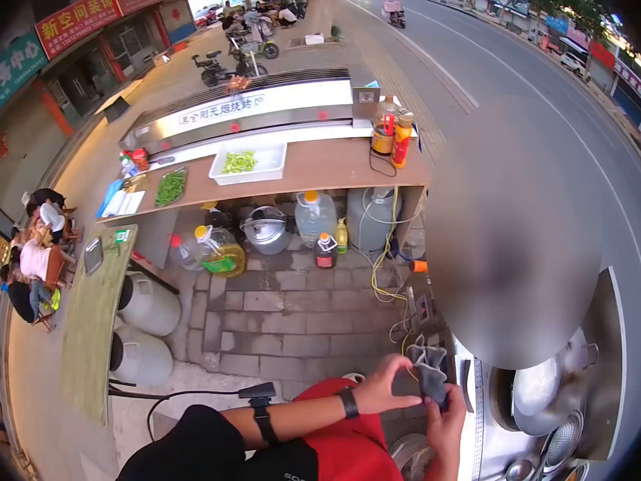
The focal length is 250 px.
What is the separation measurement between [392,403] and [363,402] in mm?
53

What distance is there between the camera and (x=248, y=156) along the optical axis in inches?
42.73

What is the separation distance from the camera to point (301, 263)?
168.6 cm

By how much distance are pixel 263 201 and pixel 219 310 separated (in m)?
0.810

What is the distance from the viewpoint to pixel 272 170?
0.968 metres

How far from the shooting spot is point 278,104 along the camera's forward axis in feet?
3.319

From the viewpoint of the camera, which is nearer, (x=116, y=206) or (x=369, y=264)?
(x=116, y=206)

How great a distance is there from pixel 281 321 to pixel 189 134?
122.1 cm

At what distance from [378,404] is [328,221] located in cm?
125.4

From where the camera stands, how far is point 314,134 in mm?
1083

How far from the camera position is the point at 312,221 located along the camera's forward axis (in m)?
1.551

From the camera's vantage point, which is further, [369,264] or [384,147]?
[369,264]

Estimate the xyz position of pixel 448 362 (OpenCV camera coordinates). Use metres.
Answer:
(0.442, 0.419, 0.689)

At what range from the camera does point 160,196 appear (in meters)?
1.009

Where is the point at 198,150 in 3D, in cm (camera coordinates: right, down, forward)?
(-63.5, -46.7, 110.4)

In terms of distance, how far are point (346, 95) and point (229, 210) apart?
1051mm

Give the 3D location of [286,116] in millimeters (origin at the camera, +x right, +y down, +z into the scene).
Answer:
(-158, -585, 1044)

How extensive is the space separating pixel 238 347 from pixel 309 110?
1414 mm

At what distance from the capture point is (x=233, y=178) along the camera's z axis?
1.023 m

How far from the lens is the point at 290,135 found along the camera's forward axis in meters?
1.089

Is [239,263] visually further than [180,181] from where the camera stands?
Yes
